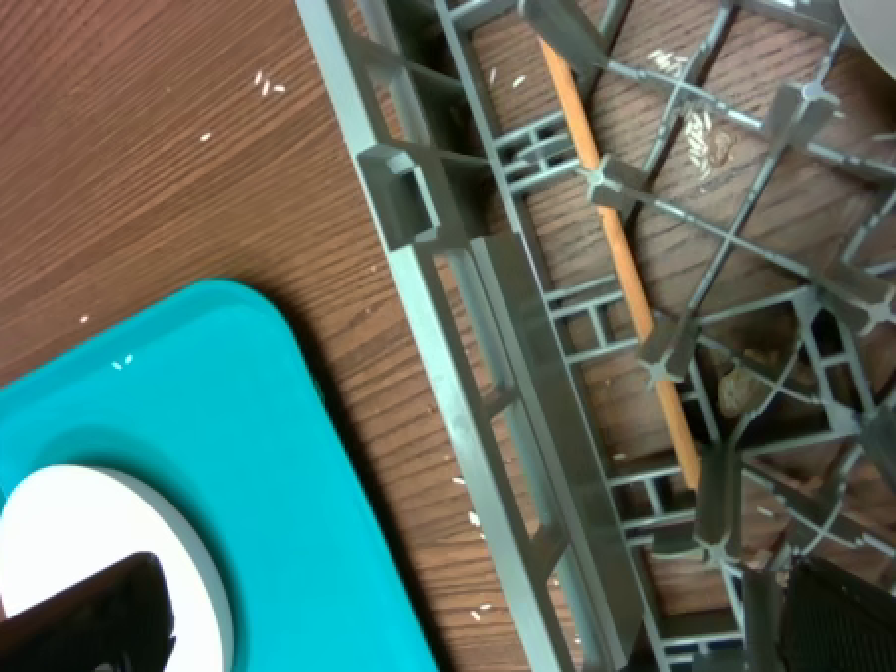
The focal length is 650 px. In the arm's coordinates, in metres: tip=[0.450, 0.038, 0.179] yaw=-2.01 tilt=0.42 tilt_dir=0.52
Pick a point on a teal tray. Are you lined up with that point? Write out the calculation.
Teal tray: at (177, 403)
Going straight down, the gripper lands at: (631, 358)
Gap right in the picture ≈ -0.249 m
Gap up in the picture ≈ -0.045 m
Picture right, in the arm's axes = (cos(yaw), sin(yaw)) = (cos(-2.01), sin(-2.01)) = (-0.425, -0.905)
Picture up, in the arm's axes = (-sin(yaw), cos(yaw)) = (0.905, -0.425)
Move = gap right × picture right + gap up × picture up = -0.249 × (-0.425, -0.905) + (-0.045) × (0.905, -0.425) = (0.065, 0.244) m
Target = tip + move = (0.450, 0.038) + (0.065, 0.244) = (0.515, 0.282) m
Distance to move = √(0.065² + 0.244²) = 0.253 m
Lined up (within 0.02 m)? 0.253 ≥ 0.02, so no
